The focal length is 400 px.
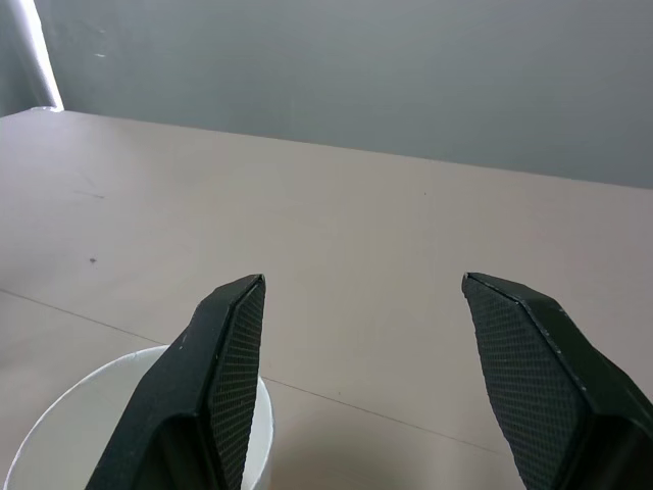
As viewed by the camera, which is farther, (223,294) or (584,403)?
(223,294)

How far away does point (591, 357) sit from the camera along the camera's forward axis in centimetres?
6.5

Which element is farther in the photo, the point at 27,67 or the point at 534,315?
the point at 27,67

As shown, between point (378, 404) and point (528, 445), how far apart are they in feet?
0.554

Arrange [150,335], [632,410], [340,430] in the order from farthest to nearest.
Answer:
1. [150,335]
2. [340,430]
3. [632,410]

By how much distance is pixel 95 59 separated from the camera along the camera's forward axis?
2.839 feet

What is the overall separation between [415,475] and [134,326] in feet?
0.690

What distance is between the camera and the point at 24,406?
0.763 feet

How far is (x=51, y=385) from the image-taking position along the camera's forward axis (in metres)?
0.246

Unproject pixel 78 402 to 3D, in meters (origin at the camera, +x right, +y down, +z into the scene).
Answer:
(-0.093, 0.061, 0.152)

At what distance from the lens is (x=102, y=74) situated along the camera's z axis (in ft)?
2.861

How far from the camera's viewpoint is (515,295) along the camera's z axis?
81 millimetres

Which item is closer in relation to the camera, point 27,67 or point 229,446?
point 229,446

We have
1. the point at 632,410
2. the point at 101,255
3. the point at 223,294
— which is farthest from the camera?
the point at 101,255

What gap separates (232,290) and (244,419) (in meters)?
0.026

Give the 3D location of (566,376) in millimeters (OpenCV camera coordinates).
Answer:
(38, 21, 62)

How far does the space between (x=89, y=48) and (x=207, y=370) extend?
40.61 inches

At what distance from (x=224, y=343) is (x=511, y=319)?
55mm

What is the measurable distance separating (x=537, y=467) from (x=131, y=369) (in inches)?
5.78

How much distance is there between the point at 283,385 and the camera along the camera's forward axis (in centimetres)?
24.4

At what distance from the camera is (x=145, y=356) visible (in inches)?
6.51

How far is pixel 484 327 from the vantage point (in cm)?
9.2

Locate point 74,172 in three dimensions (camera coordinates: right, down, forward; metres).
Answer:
(-0.328, -0.096, 0.531)
